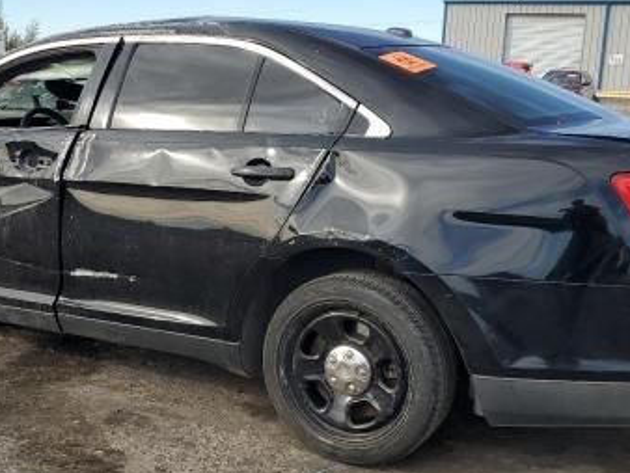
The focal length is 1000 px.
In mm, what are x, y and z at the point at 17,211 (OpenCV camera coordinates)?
(-1304, -111, 4308)

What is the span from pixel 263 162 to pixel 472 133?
30.0 inches

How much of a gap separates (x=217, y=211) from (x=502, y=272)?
111cm

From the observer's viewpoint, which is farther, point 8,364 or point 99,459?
point 8,364

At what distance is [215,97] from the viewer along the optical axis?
392cm

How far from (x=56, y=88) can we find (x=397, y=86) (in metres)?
1.93

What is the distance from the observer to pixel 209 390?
14.4 feet

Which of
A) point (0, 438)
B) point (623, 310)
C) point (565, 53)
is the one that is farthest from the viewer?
point (565, 53)

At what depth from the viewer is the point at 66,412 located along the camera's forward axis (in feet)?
13.3

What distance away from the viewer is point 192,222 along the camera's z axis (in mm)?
3805

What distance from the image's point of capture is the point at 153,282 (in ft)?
13.0

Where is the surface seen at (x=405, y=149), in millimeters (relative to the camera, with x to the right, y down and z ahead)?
(308, -296, 3449)

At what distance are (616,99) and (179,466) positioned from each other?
40739 mm

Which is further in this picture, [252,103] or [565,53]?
[565,53]

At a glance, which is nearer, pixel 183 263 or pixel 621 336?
pixel 621 336

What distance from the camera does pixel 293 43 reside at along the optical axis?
3.82 metres

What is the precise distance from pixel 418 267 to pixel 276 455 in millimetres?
942

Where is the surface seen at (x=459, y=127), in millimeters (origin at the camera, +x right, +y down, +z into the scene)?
(494, -373, 3471)

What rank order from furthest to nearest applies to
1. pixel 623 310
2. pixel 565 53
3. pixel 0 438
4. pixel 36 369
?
pixel 565 53
pixel 36 369
pixel 0 438
pixel 623 310

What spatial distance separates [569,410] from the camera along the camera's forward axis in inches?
130

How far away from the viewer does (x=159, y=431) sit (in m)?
3.90

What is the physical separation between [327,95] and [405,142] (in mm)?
385

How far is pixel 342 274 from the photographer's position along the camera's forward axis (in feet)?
11.6
